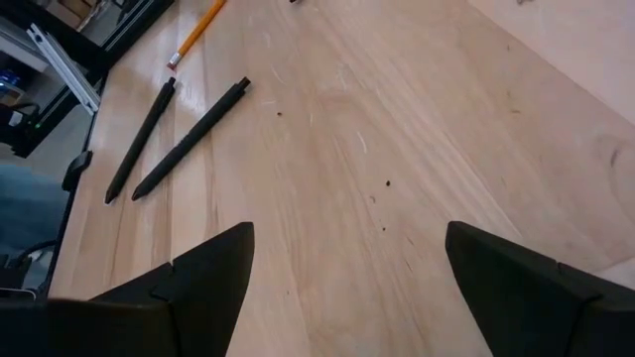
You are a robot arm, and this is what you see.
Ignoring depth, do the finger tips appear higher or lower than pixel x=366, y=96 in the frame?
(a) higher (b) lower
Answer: b
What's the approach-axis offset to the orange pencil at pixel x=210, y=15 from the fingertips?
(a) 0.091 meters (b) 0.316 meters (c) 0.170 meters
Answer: b
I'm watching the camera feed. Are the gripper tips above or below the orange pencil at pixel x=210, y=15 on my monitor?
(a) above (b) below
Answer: b
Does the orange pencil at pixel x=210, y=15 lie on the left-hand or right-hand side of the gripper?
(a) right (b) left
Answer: b
